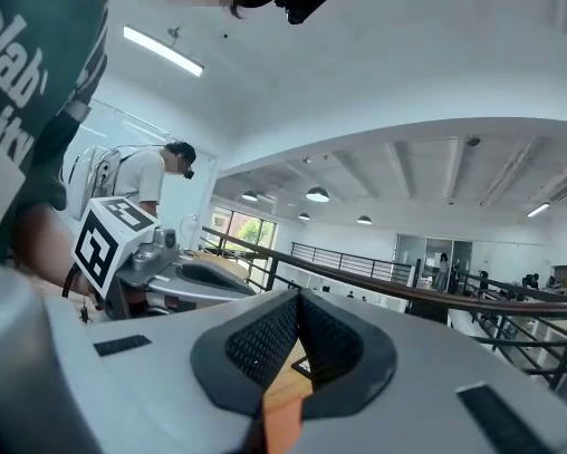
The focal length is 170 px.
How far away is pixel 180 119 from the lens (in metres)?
2.454

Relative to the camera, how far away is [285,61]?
1849 mm

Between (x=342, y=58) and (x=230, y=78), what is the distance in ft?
6.186

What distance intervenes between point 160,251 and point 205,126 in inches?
137.33

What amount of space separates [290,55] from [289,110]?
0.934 meters

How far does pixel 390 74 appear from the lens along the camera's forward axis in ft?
3.324

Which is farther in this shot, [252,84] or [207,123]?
[207,123]

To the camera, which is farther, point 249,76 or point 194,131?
point 194,131

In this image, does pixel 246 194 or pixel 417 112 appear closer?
pixel 417 112

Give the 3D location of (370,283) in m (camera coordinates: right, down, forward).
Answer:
(0.566, 0.392, 1.024)

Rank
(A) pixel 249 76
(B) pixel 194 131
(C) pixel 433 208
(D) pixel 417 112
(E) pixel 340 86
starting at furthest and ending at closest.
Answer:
(C) pixel 433 208 > (B) pixel 194 131 > (A) pixel 249 76 > (E) pixel 340 86 > (D) pixel 417 112

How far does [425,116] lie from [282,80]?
2.461 meters

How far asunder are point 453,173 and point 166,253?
5060 millimetres

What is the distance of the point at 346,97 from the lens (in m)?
1.346

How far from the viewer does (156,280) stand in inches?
5.45

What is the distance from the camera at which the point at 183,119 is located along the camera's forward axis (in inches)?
97.93

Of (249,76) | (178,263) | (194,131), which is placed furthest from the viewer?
(194,131)

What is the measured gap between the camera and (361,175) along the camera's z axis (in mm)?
4634

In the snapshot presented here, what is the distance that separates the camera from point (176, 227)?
2.903 meters

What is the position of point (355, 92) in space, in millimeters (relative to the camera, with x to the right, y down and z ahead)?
(712, -1348, 1277)

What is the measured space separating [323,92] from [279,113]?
77.7 centimetres

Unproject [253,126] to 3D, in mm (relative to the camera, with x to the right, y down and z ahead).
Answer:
(-549, -1750, 2635)

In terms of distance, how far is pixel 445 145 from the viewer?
91.79 inches
